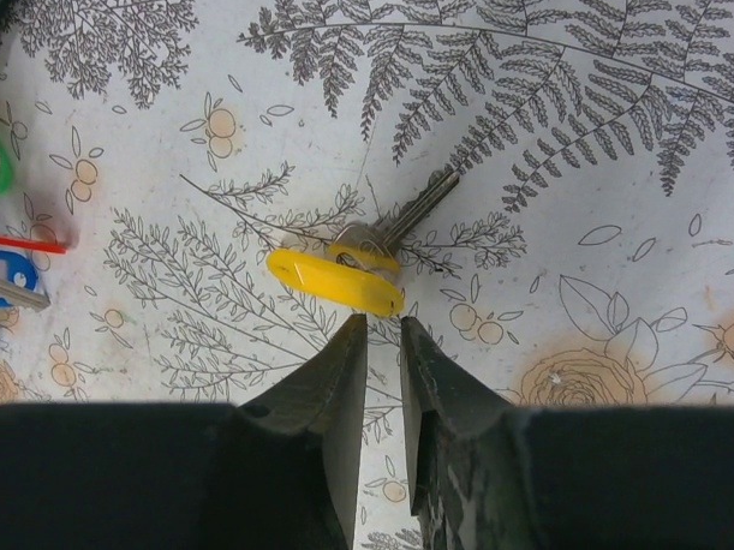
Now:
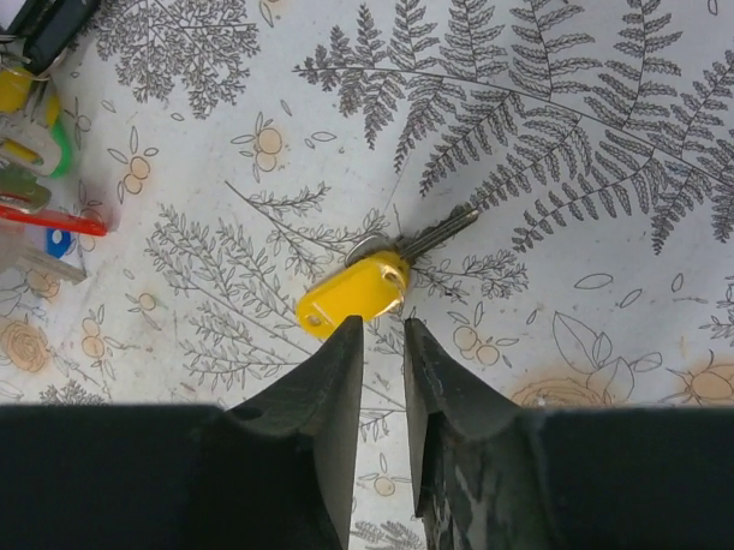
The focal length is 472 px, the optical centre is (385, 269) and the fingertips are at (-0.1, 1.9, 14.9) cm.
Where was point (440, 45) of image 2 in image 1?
out of view
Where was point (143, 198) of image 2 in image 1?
[94, 205]
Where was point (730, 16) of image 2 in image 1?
out of view
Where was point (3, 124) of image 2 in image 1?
out of view
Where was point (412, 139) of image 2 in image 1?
[378, 100]
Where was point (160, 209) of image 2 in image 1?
[114, 215]
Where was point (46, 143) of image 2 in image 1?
out of view
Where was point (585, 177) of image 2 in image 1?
[577, 117]
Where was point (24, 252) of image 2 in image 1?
out of view
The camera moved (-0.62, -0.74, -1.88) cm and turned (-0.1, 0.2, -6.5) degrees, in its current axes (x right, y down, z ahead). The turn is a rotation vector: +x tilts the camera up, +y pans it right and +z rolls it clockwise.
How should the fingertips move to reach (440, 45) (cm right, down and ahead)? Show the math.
Same point in image 1: out of view, so can't triangulate
Estimated depth ~ 15.6 cm
Right of the camera = (x - centre x) * depth / focal length = (440 - 385) * 15.6 / 472 = 1.8 cm
Down from the camera = (y - centre y) * depth / focal length = (45 - 269) * 15.6 / 472 = -7.4 cm
Offset = (right, down, depth) - fingertips = (1.8, -7.4, 15.6) - (-0.1, 1.9, 14.9) = (1.9, -9.3, 0.7) cm
Is that point where the fingertips would close? no
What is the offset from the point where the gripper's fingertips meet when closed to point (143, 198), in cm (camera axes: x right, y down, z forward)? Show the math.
Same point in image 1: (94, 205)
Lens distortion: small
Corrected for the turn = (94, 205) rotated by (0.1, -0.2, 6.5) degrees = (101, 171)
Shift in x = 101 - 143 = -42 px
Pixels from centre = 101 - 385 = -284 px
Depth = (focal length * move right - pixels from centre * move ahead) / shift = (472 * (-0.62) - (-284) * (-1.88)) / (-42) = (-292.64 - 533.92) / (-42) = -826.56 / (-42) = 19.7 cm
Right of the camera = (x - centre x) * depth / focal length = (143 - 385) * 19.7 / 472 = -10.1 cm
Down from the camera = (y - centre y) * depth / focal length = (198 - 269) * 19.7 / 472 = -3.0 cm
Offset = (right, down, depth) - fingertips = (-10.1, -3.0, 19.7) - (-0.1, 1.9, 14.9) = (-10.0, -4.9, 4.8) cm
Is that point where the fingertips would close? no
